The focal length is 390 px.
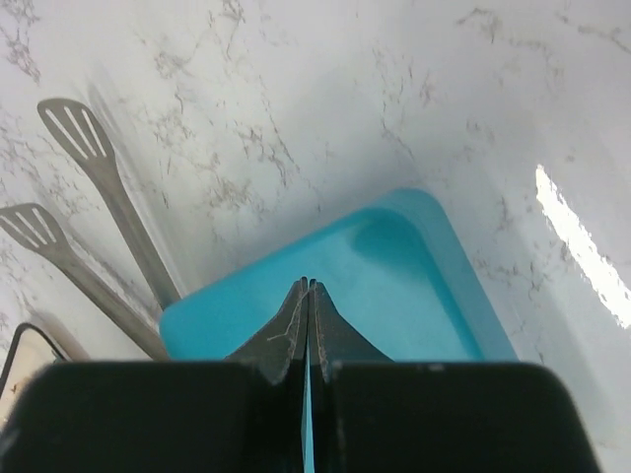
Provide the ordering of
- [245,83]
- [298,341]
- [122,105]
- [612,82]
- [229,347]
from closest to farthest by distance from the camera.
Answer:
[298,341] → [612,82] → [229,347] → [245,83] → [122,105]

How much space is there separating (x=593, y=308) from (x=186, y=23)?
29.7cm

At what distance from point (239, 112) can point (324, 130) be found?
64mm

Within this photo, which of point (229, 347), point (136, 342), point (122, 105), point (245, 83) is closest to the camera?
point (229, 347)

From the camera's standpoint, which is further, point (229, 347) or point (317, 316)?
point (229, 347)

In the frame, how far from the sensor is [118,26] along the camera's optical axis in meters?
0.284

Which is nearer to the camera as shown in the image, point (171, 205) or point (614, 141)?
point (614, 141)

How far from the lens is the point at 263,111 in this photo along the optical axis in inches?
9.76

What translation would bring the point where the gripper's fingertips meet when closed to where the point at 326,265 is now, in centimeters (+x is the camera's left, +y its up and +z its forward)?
(-0.8, 0.7, 4.3)

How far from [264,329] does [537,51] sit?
17.9cm

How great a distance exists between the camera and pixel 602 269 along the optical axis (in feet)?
0.614

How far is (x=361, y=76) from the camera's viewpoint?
21.5 cm

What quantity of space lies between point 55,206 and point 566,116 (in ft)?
1.375

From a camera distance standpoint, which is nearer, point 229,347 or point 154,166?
point 229,347

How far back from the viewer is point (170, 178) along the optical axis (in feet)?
0.976

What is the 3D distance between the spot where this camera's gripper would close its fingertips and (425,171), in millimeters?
107

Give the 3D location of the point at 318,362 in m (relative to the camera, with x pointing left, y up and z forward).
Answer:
(-0.001, -0.024, 0.075)

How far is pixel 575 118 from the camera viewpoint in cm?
17.7

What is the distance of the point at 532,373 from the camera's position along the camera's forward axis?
0.111ft

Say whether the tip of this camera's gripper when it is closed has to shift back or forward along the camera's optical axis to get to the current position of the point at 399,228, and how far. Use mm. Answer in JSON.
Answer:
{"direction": "forward", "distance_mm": 25}

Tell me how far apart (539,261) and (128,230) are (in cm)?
28.0

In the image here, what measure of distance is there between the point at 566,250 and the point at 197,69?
9.82 inches

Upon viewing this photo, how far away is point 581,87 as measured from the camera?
6.83 inches

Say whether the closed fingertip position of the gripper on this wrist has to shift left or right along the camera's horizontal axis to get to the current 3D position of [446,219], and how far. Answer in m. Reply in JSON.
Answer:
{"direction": "right", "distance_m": 0.074}

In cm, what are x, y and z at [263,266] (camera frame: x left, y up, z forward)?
(2.6, -1.5, 20.3)

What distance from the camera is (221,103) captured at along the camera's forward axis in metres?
0.260

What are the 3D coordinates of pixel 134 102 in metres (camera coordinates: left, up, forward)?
(0.138, 0.104, 0.295)
